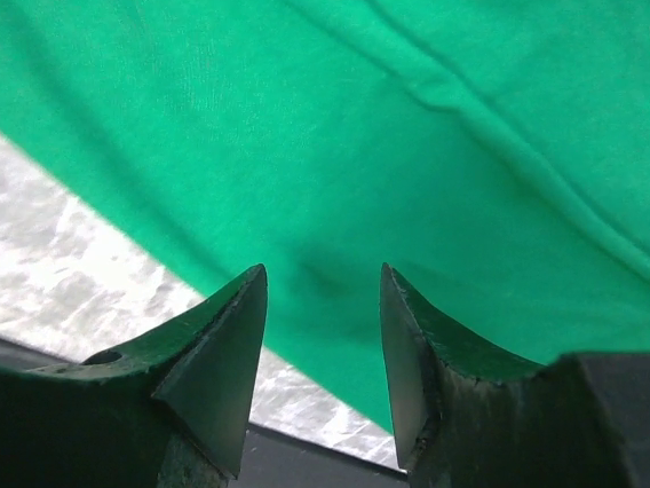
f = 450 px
> Depth of the green cloth @ column 469, row 119 from the viewer? Answer in inches. No need to be exact.
6 in
> Need the left-right offset of the green cloth @ column 469, row 119 wrt the fingertips. Answer in inches. No need to be exact.
right: 2 in
